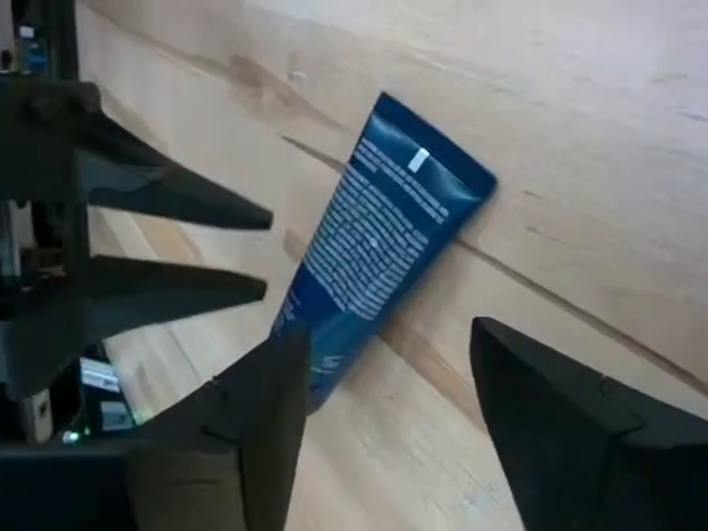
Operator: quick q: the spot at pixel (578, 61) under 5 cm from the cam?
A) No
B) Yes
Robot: A
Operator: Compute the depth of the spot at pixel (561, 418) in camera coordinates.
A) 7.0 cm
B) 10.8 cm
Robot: A
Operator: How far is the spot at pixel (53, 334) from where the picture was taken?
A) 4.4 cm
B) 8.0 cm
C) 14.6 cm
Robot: C
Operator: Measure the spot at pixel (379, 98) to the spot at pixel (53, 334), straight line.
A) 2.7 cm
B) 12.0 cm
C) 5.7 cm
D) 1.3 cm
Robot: B
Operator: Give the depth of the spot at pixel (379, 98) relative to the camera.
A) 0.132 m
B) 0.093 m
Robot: A
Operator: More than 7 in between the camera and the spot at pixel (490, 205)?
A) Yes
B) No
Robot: B
